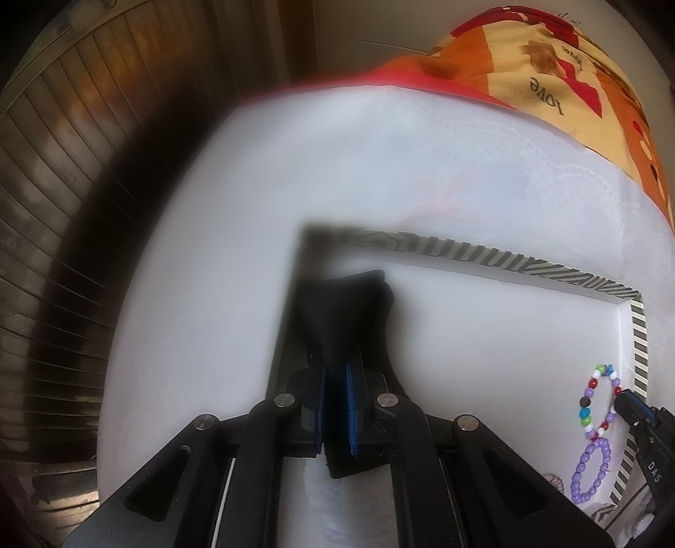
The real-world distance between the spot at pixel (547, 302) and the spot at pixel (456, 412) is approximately 11.5 centimetres.
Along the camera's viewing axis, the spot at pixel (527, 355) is 14.3 centimetres out.
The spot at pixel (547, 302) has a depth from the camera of 15.6 centimetres.
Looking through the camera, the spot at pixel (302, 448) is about 6.6 centimetres away.
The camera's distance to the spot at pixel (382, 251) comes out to 15.7 centimetres.
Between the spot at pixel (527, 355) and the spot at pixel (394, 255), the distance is 12.3 centimetres.
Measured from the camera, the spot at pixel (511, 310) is 15.5 centimetres away.
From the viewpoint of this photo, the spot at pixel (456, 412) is 13.4 centimetres away.
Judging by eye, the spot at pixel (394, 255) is 16.0 centimetres from the camera.
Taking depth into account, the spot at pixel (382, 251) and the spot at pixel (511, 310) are 10.4 centimetres apart.
